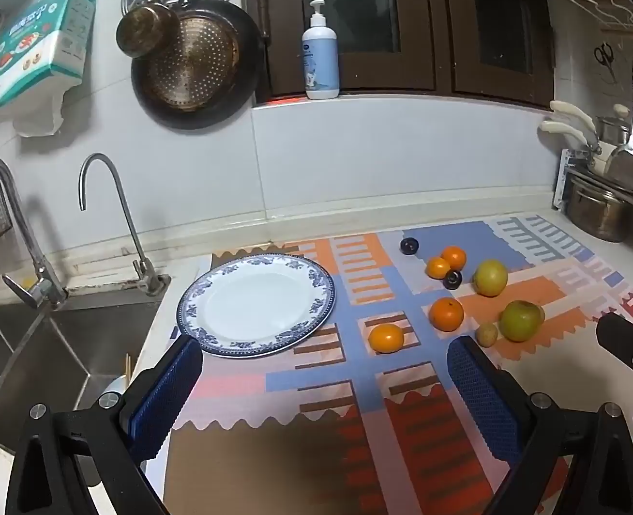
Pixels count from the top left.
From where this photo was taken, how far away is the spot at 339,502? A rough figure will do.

The depth is 7 inches.

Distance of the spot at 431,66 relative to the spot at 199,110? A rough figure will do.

Close to 18 inches.

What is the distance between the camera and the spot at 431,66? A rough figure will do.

The depth is 19 inches.

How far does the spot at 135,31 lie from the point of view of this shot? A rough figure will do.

About 10 inches from the camera.

